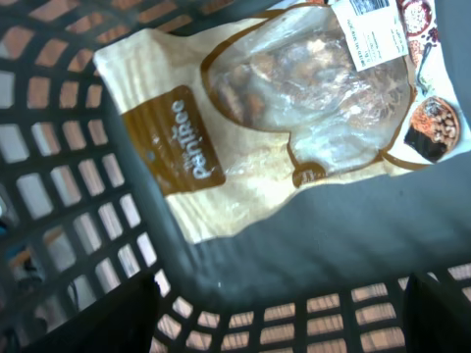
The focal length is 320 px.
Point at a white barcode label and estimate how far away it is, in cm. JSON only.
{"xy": [375, 30], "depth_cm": 19.8}
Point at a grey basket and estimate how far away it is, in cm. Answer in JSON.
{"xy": [40, 186], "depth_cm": 19.5}
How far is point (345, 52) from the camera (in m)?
0.201
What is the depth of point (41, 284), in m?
0.180
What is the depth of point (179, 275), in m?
0.289
